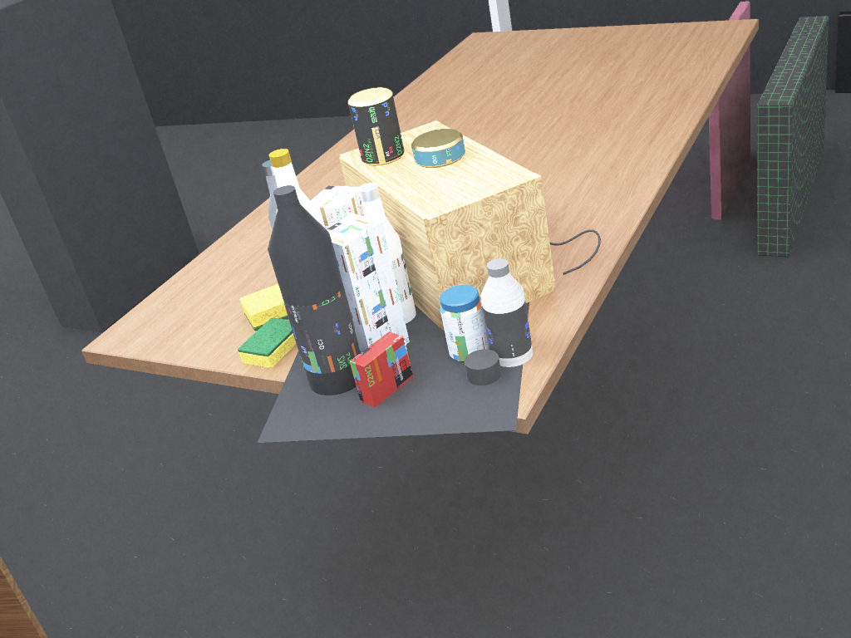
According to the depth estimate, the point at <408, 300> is 1.52 m from the camera.
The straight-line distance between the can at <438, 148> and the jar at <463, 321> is 0.31 m.
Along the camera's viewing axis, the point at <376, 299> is 1.40 m out.
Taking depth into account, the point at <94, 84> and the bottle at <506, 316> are 2.50 m apart.
